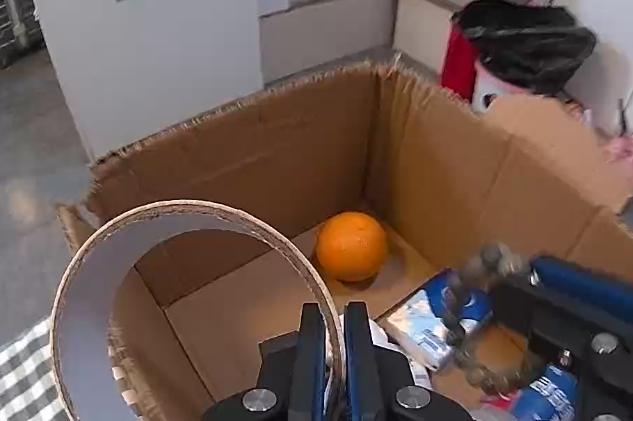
Assuming the camera doesn't move, which way should the black bag near (528, 45) be pushed sideways so it sits in the horizontal centre of the image?

left

To be placed on the orange near (350, 246), does the open cardboard box near (277, 142) have to go down or up in the frame?

down

To get the open cardboard box near (277, 142) over to the black bag near (528, 45), would it have to move closer to the camera or farther from the camera?

farther

Is the orange near (350, 246) thinner than 3 cm in width?

no

Which horizontal direction in the frame leads the black bag near (528, 45) to the open cardboard box near (277, 142)?

left

Relative position in the image: is the black bag near (528, 45) right or left of the orange near (350, 246)?

right

To head to the orange near (350, 246), should the black bag near (528, 45) move down or up in the image?

down

